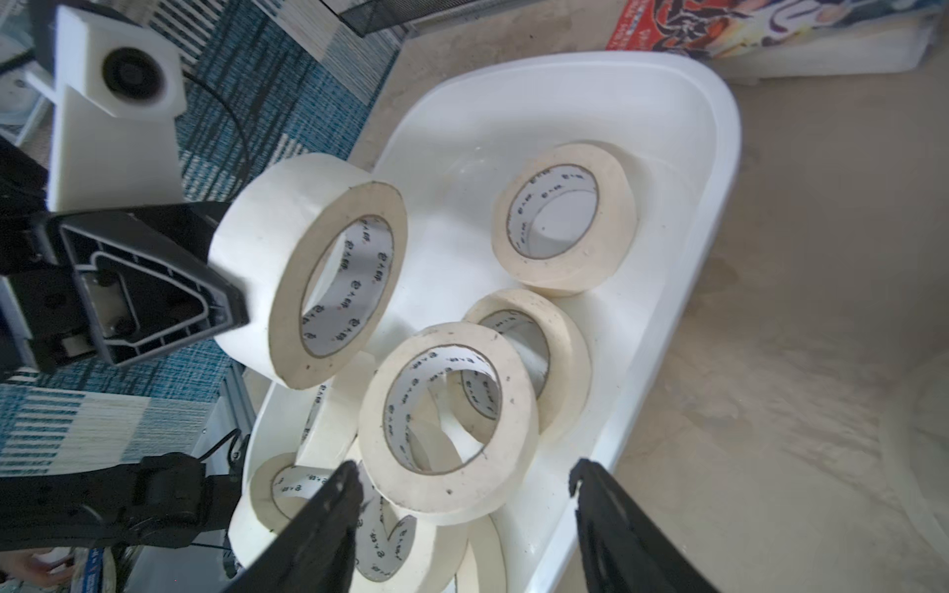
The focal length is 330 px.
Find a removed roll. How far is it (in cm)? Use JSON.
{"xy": [450, 497], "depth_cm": 18.3}
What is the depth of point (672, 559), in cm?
6.2
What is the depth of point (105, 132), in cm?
15.0
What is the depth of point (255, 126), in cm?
60.7
